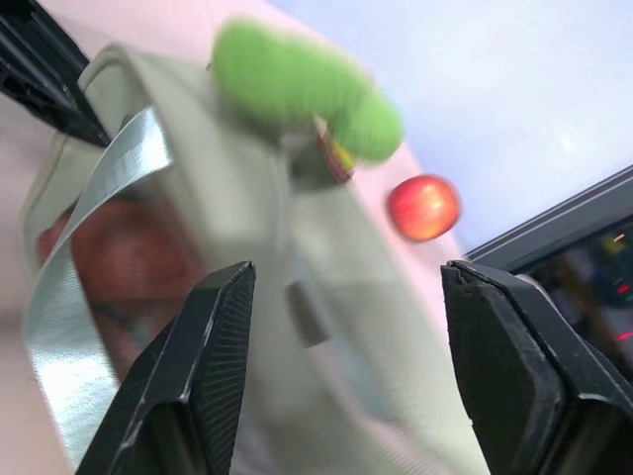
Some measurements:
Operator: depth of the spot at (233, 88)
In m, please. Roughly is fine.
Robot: 0.15
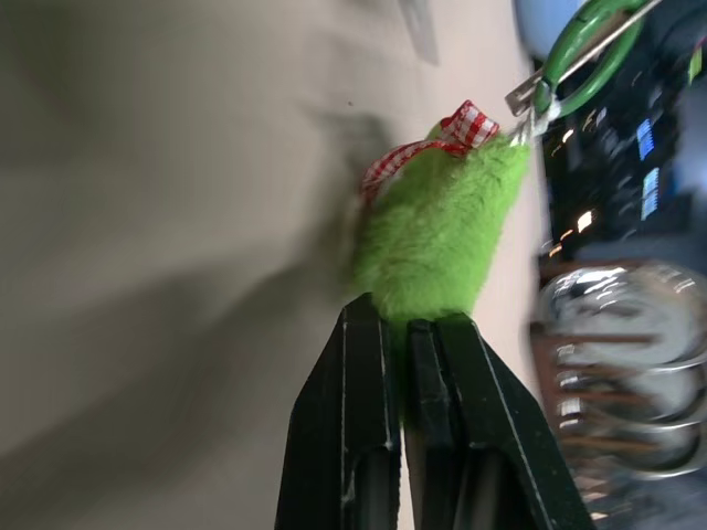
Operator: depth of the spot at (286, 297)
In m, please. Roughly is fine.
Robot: 0.10
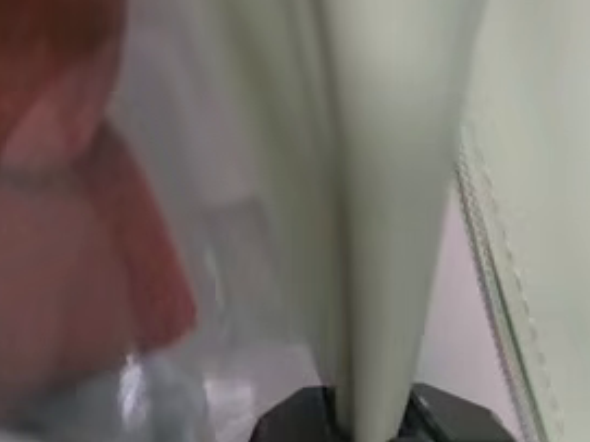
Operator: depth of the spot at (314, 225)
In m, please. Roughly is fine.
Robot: 0.07
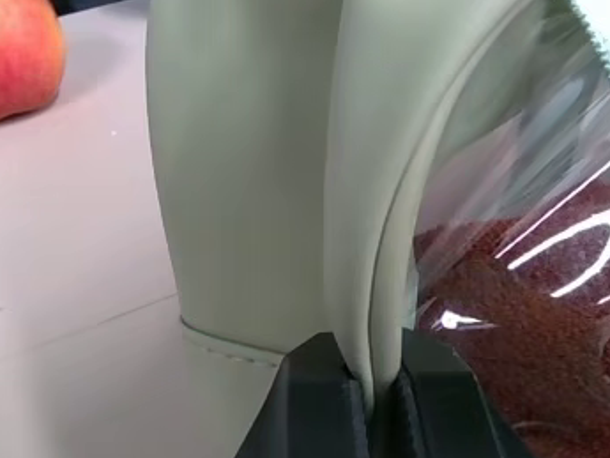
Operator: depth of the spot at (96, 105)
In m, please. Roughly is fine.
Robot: 0.42
